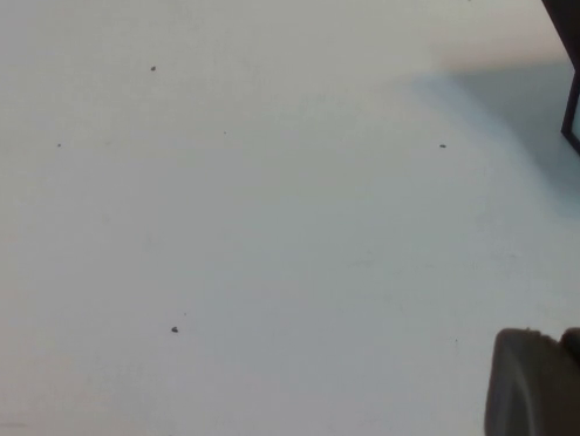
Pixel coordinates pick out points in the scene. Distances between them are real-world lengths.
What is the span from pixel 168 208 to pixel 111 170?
0.05 m

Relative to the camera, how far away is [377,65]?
43.6 centimetres

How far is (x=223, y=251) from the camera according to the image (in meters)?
0.33

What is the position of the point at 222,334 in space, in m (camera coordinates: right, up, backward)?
(-0.028, -0.048, -0.290)

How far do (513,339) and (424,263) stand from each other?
20.2 cm

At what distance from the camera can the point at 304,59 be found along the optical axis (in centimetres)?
45.0

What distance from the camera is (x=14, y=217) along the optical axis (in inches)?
14.15

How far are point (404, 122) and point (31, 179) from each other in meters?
0.20

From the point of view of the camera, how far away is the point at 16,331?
0.991ft

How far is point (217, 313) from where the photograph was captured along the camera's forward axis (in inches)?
11.74

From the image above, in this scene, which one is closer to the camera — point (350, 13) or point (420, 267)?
point (420, 267)

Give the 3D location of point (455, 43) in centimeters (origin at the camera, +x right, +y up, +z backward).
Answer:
(10.2, 10.8, -44.4)

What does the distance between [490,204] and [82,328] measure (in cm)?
19.2

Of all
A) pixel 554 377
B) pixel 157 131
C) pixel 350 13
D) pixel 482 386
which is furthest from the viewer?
pixel 350 13

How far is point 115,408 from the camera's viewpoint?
268mm

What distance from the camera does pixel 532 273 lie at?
0.979ft

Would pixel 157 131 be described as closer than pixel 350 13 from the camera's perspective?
Yes

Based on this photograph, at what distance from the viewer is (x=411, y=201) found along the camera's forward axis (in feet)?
1.11

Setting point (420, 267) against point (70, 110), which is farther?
point (70, 110)

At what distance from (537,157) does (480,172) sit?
3.0cm

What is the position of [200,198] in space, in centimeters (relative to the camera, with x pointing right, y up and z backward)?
(-4.5, 1.0, -35.6)

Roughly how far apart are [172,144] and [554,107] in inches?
8.17

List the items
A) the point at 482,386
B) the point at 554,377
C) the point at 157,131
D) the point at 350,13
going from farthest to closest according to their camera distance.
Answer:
the point at 350,13 → the point at 157,131 → the point at 482,386 → the point at 554,377
